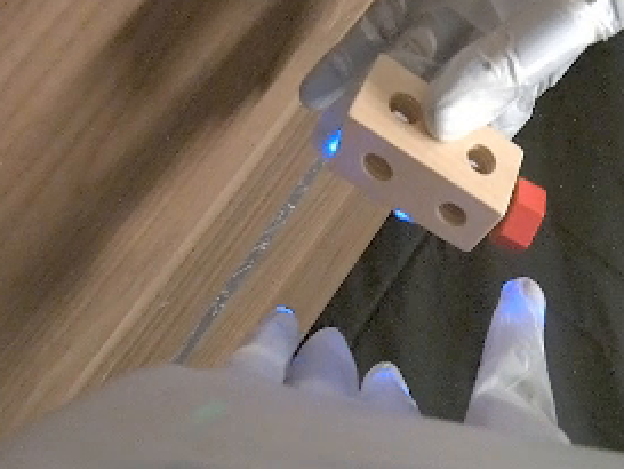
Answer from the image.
Who is nearer to the camera, pixel <222, 110> or pixel <46, 245>? Answer: It's pixel <46, 245>.
Which has the larger depth value, pixel <220, 10> or pixel <515, 364>? Answer: That's pixel <220, 10>.
Is pixel <280, 186> at less than 80cm from the camera? Reply YES or NO. Answer: YES
